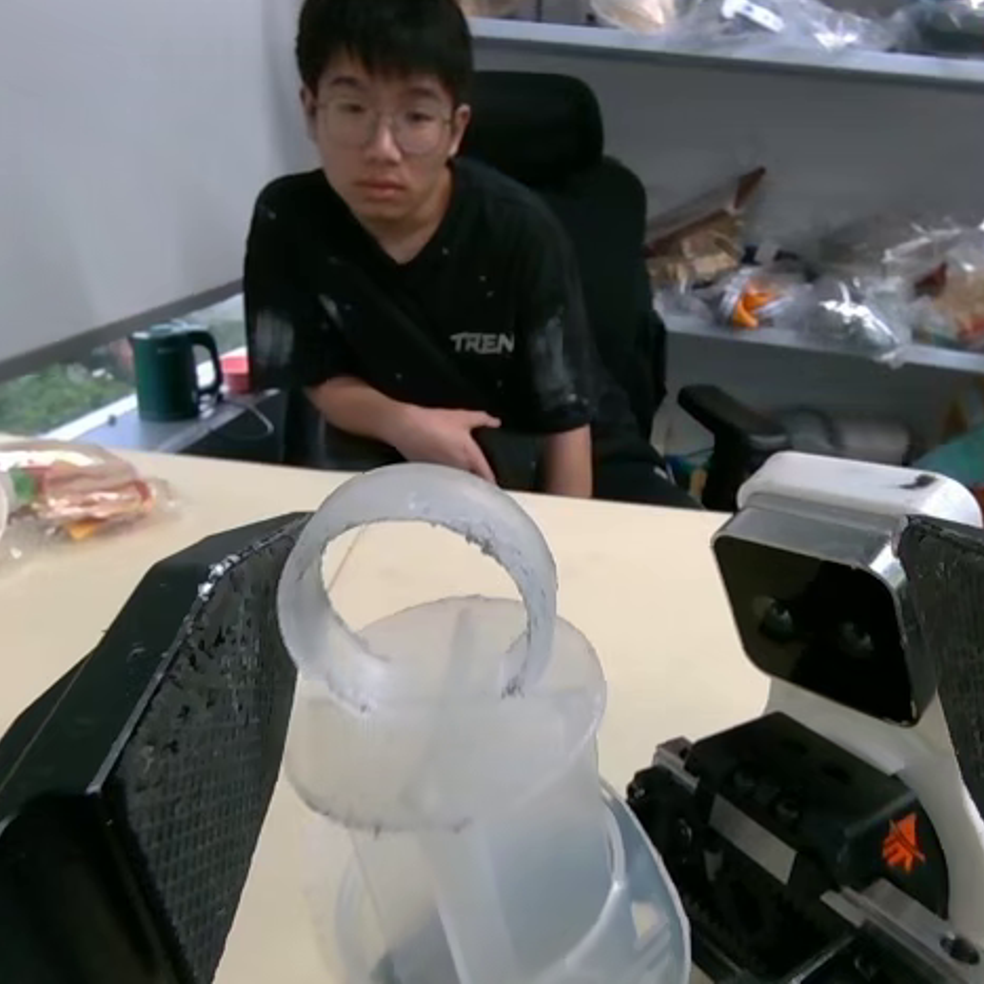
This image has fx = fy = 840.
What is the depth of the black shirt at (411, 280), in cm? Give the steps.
Real span ≈ 42.1 cm
Edges: (247, 253), (582, 310)
Span in pixels = √((582 − 247)² + (310 − 253)²) = 340 px
Depth = focal length × real span ÷ span in pixels = 840 × 42.1 ÷ 340 = 104.0 cm
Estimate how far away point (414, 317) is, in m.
1.015
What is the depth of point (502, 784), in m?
0.096
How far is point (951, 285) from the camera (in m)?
1.396
